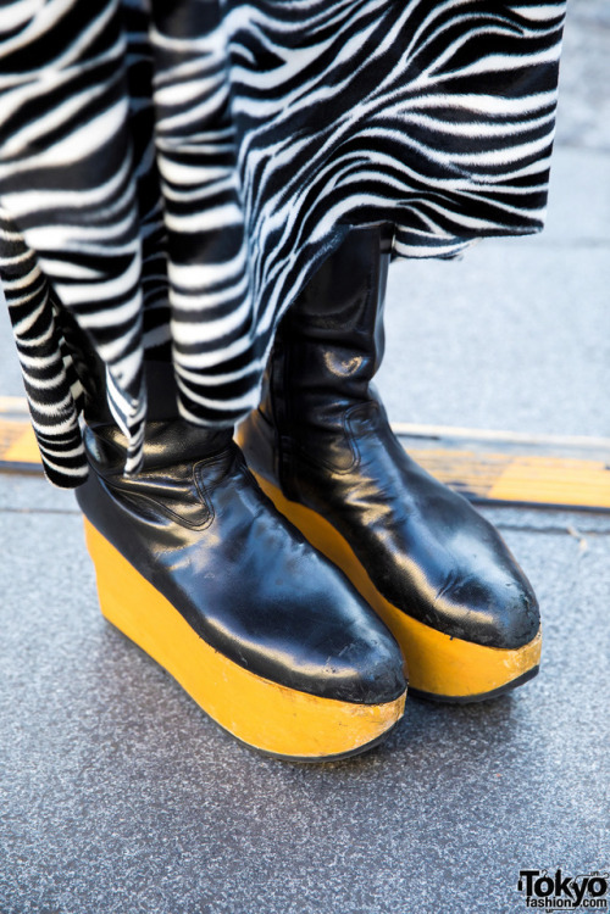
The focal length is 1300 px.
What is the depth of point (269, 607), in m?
0.795
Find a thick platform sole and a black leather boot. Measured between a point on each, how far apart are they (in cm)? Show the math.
Thick platform sole: at (229, 680), depth ≈ 80.2 cm
Black leather boot: at (384, 494), depth ≈ 86.8 cm
Gap across the image ≈ 15.1 cm
Depth gap = 86.8 - 80.2 = 6.6 cm
Straight-line distance = √(gap across the image² + depth gap²) = √(15.1² + 6.6²) = 16.5 cm
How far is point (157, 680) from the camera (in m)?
0.870
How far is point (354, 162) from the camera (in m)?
0.767
